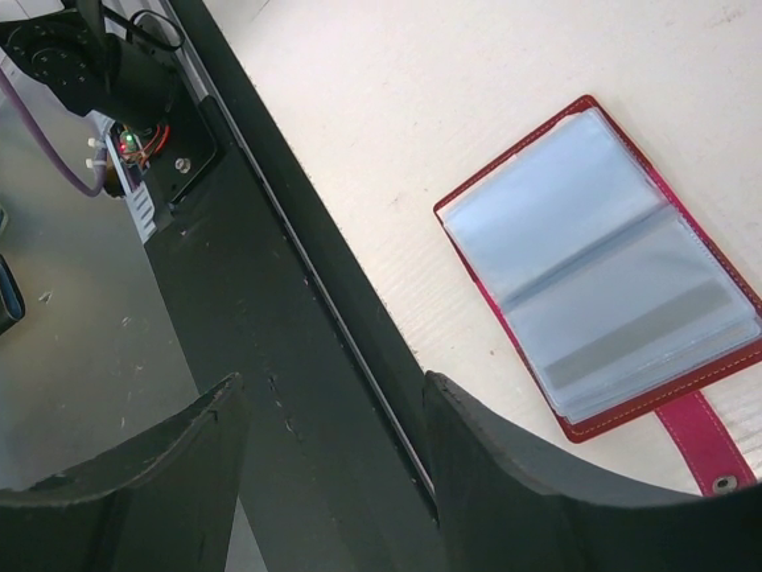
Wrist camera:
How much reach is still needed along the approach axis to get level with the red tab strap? 1.0cm
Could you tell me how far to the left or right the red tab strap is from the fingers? 16.4cm to the right
